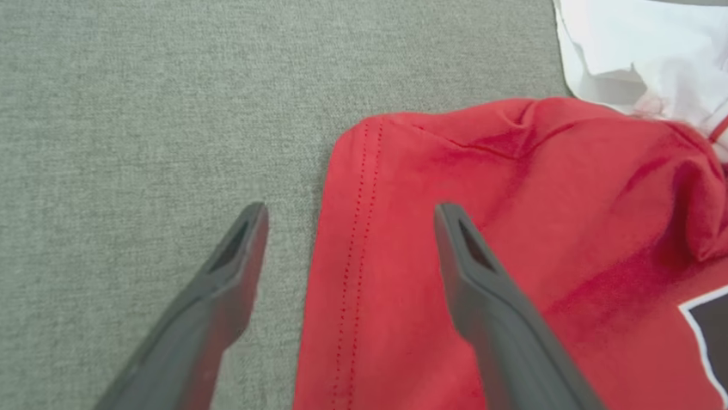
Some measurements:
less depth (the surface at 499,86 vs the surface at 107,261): the surface at 107,261
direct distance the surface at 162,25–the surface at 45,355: 12.3 cm
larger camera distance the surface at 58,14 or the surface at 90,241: the surface at 58,14
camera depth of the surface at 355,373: 12.9 cm
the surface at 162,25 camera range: 15.7 cm
